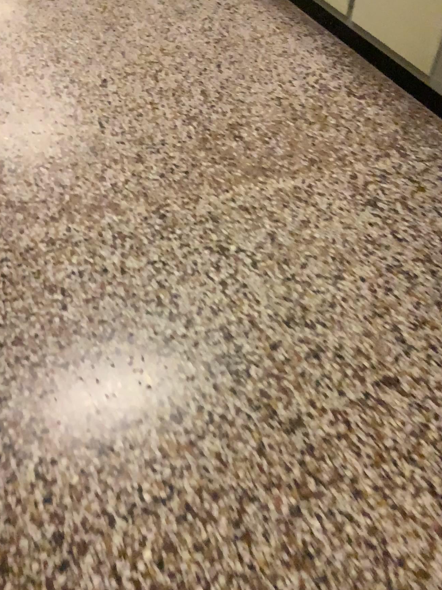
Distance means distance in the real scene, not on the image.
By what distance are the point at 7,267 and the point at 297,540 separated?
111 centimetres

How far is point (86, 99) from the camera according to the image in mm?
2343

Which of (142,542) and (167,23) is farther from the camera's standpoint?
(167,23)

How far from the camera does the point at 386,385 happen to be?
141cm

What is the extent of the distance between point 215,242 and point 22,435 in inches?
32.4

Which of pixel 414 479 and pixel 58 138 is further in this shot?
pixel 58 138

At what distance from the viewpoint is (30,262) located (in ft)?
5.39

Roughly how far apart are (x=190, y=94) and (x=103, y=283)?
3.91ft

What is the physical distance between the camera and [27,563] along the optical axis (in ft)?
3.54

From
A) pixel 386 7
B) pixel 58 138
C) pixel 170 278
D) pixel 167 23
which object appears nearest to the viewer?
pixel 170 278

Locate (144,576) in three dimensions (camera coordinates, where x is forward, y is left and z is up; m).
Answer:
(1.07, 0.15, -0.55)

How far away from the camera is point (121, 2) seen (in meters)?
3.11

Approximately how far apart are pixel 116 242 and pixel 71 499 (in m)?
0.82

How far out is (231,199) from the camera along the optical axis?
191 centimetres

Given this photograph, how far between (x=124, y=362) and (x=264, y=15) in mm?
2442

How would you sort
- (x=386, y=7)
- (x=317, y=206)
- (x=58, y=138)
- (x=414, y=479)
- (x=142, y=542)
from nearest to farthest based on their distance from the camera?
(x=142, y=542) < (x=414, y=479) < (x=317, y=206) < (x=58, y=138) < (x=386, y=7)

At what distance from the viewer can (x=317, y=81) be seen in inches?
100

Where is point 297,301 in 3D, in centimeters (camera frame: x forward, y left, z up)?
(159, -22, -2)

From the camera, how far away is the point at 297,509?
1.18 metres

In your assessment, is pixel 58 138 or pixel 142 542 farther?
pixel 58 138

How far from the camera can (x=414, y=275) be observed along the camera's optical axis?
1.69 metres

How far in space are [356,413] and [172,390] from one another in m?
0.46

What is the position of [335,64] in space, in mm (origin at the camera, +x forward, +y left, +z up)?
(2680, -564, 1136)
